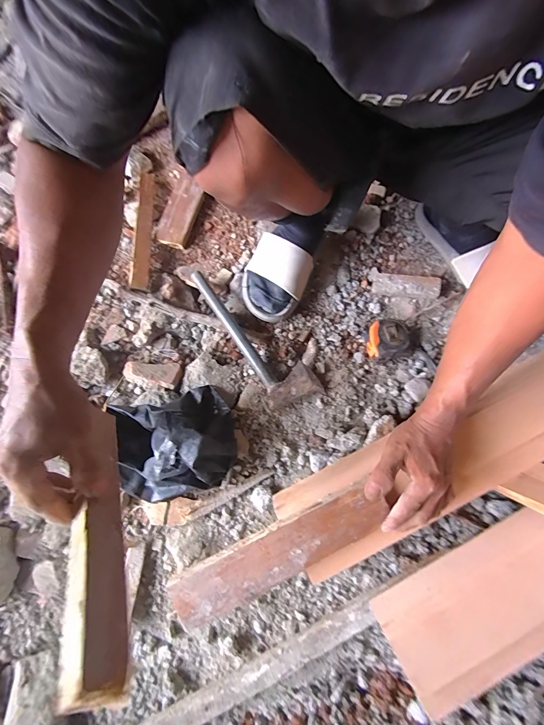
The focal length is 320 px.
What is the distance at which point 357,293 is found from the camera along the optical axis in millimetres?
602

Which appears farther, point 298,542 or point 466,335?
point 298,542

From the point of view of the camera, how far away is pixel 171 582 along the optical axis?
1.224 ft

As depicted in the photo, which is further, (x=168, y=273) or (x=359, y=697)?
(x=168, y=273)

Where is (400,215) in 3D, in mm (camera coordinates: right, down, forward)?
(253, -289, 638)

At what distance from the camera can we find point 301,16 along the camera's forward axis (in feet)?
0.58

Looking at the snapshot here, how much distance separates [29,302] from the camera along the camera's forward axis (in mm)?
259

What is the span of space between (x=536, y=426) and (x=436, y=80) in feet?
1.33

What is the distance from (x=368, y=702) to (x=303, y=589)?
0.459 feet

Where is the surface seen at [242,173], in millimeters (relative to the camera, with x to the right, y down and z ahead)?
(-23, -145, 248)

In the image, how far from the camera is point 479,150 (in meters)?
0.32

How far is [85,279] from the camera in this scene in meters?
0.30

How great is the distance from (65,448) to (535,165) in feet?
1.36

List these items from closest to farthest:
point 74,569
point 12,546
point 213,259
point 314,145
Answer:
point 74,569 → point 314,145 → point 12,546 → point 213,259

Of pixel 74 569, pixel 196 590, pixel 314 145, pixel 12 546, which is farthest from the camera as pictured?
pixel 12 546

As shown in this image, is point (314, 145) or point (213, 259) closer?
point (314, 145)

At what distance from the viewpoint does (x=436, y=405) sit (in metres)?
0.35

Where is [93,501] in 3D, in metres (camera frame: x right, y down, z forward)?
(-0.150, 0.117, 0.271)

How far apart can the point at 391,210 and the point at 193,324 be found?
17.67 inches

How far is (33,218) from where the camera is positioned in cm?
26.8

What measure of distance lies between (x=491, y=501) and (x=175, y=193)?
743 mm

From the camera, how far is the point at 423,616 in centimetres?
34.3

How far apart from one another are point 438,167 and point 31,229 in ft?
1.33
